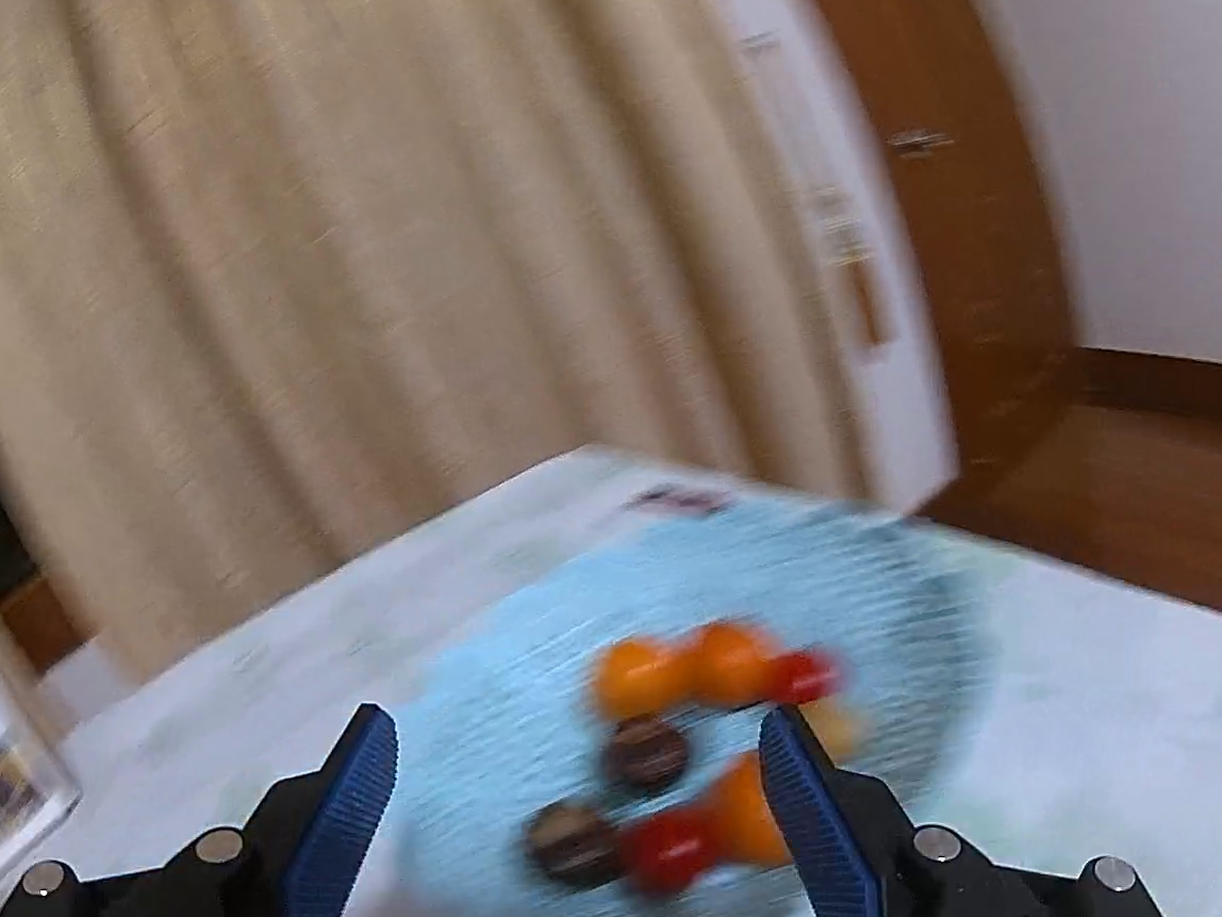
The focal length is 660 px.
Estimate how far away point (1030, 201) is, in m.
1.459
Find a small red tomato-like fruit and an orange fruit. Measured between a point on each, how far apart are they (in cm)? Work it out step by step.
Small red tomato-like fruit: at (671, 848), depth: about 18.7 cm
Orange fruit: at (641, 675), depth: about 25.6 cm
Offset in the image plane: about 4.2 cm
Depth offset = 25.6 - 18.7 = 6.9 cm
Total distance = sqrt(offset in the image plane^2 + depth offset^2) = sqrt(4.2^2 + 6.9^2) = 8.1 cm
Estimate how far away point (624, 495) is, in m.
0.529
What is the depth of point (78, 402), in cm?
63.2
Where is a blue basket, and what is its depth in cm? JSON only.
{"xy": [505, 733], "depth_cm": 27.3}
